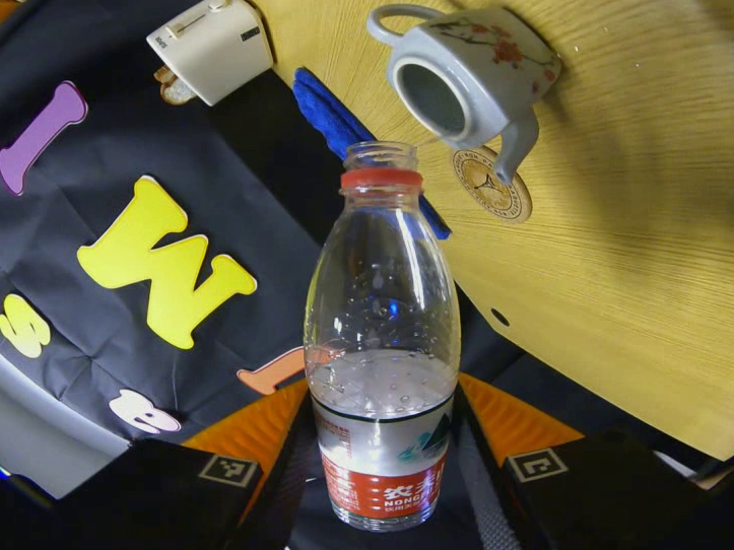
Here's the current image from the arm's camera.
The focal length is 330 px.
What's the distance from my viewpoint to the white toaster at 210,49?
Looks like 27.3cm.
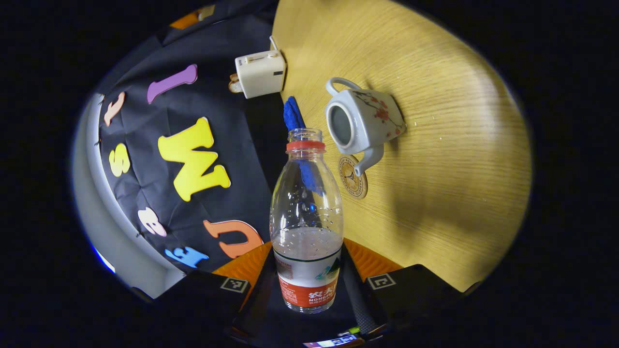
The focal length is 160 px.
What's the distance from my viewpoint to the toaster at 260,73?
Looks like 32.0cm.
